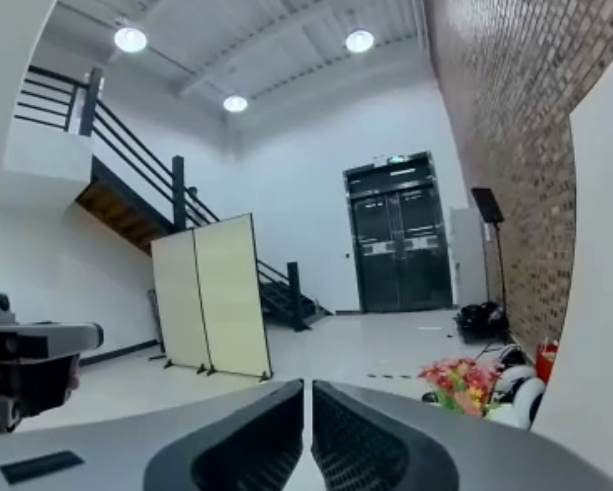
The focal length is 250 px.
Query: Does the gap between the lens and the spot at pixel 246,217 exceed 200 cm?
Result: yes
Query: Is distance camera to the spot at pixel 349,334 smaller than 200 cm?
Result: no
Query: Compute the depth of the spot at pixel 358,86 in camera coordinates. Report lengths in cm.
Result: around 553.2 cm
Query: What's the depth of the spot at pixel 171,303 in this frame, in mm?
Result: around 3138 mm
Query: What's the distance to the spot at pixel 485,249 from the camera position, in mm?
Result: around 3456 mm
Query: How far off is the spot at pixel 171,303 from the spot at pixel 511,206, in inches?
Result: around 166.3 in
